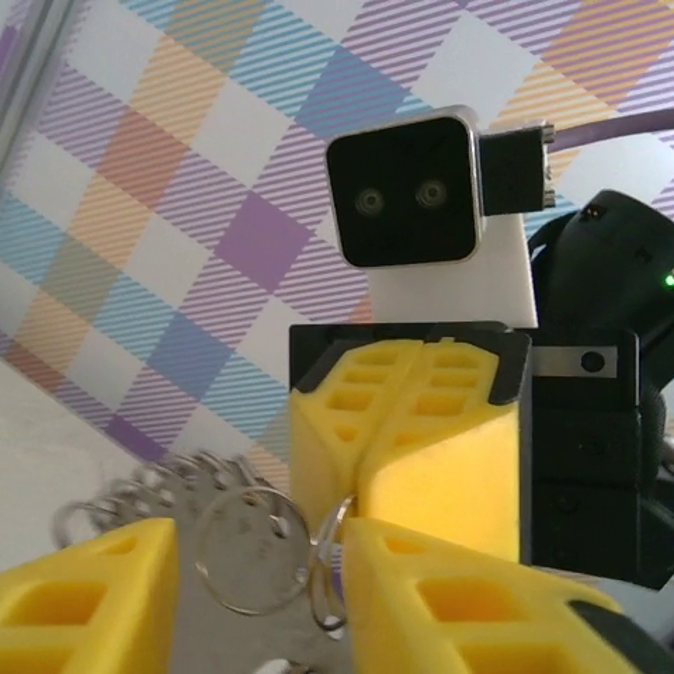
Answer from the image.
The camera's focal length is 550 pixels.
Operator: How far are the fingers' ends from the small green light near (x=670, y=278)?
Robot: The small green light near (x=670, y=278) is 19.2cm away.
